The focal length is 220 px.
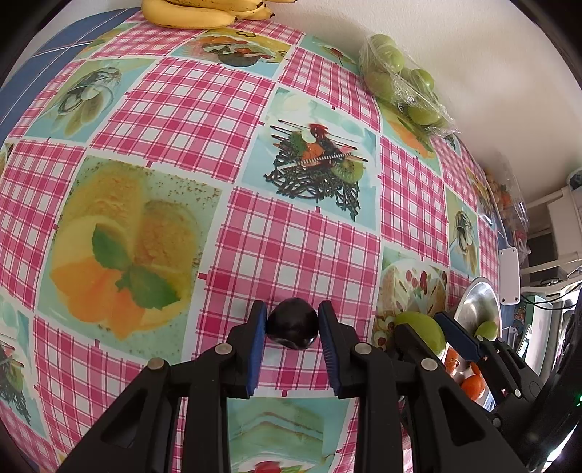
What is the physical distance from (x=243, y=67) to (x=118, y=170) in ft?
0.513

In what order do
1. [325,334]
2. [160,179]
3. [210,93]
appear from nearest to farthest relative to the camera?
[325,334]
[160,179]
[210,93]

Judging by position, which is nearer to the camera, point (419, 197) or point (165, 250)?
point (165, 250)

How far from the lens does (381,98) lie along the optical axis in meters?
0.237

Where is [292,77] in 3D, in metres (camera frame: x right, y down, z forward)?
(0.002, -0.182, 0.184)

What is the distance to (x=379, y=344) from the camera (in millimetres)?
161

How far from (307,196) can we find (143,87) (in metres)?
0.179

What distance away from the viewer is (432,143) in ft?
0.896

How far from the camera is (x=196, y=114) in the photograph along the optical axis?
140 mm

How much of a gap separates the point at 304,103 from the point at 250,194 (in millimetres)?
117

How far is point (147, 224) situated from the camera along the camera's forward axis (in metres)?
0.116

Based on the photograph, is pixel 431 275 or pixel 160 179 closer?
pixel 160 179

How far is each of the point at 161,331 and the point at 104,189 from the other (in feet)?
0.329

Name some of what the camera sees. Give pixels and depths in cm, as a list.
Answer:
- bowl [477,302]: 22.6 cm
- dark plum [291,325]: 11.3 cm
- checked tablecloth [189,108]: 13.8 cm

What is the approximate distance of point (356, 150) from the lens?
0.192m

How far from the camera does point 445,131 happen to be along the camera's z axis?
0.248 metres

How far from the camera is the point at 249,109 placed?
0.518 feet

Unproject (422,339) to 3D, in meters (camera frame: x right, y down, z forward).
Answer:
(0.101, 0.068, 0.139)
